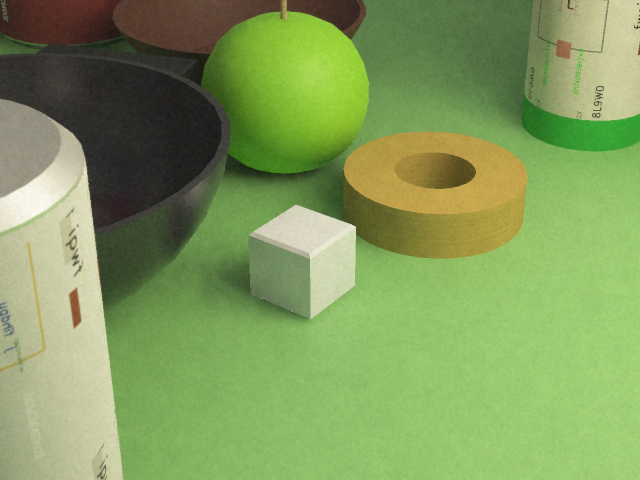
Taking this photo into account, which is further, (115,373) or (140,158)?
(140,158)

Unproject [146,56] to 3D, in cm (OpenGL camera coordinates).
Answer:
(-7.3, 7.8, -46.8)

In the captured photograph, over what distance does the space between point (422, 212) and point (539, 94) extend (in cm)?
12.2

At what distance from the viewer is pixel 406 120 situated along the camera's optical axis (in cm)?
52.3

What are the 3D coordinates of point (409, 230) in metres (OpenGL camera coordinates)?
(0.033, 0.004, -0.411)

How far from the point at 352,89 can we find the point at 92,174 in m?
0.109

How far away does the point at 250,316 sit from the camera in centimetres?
38.2

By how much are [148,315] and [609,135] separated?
0.228m

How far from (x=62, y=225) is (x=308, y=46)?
9.69 inches

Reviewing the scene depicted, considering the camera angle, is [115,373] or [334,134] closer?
[115,373]

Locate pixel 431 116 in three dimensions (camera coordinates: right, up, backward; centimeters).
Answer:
(5.3, 5.9, -52.7)

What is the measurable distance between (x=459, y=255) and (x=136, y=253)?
0.135m

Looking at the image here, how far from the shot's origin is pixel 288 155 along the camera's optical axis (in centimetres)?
44.7

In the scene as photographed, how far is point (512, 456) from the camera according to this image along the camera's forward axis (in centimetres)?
32.0

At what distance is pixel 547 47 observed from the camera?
48.3 cm

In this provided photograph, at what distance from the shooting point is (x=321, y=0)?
59.8 centimetres

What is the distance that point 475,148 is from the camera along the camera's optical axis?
0.453 m

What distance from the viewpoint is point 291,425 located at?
33.2 centimetres

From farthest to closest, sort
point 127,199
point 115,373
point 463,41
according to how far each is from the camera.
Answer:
1. point 463,41
2. point 127,199
3. point 115,373

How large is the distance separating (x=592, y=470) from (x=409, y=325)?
3.39 inches

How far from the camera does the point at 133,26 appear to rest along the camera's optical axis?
1.862 feet

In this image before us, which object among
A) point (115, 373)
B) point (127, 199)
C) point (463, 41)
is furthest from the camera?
point (463, 41)
